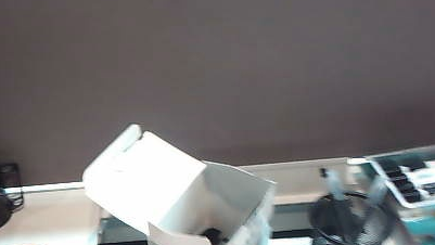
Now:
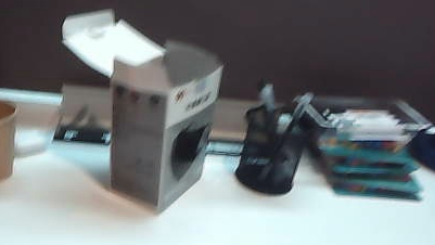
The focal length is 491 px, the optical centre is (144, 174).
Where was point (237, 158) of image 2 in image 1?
[304, 243]
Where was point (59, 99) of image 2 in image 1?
hidden
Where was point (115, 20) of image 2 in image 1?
[140, 104]
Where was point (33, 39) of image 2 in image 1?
[55, 137]
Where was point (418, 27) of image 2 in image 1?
out of view
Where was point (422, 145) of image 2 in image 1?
out of view
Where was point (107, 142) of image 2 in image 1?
hidden
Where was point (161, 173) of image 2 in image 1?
out of view
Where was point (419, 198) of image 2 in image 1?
out of view
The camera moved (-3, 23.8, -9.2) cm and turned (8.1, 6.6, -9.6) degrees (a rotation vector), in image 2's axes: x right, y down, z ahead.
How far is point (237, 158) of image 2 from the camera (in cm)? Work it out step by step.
In image 1: (304, 243)
Lens distortion: small
Corrected for the turn = (304, 243) rotated by (-8.1, -6.6, 9.6) degrees = (228, 334)
Disparity in y = 334 − 158 = 176 px
Pixels from centre = 334 − 174 = 160 px
Depth = (focal length × move down − pixels from centre × move ahead) ÷ disparity = (491 × 23.8 − 160 × (-9.2)) ÷ 176 = (11685.8 − (-1472)) ÷ 176 = 13157.8 ÷ 176 = 74.8 cm
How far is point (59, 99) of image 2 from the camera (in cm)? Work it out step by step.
In image 1: hidden, so can't triangulate
Depth ≈ 86.3 cm
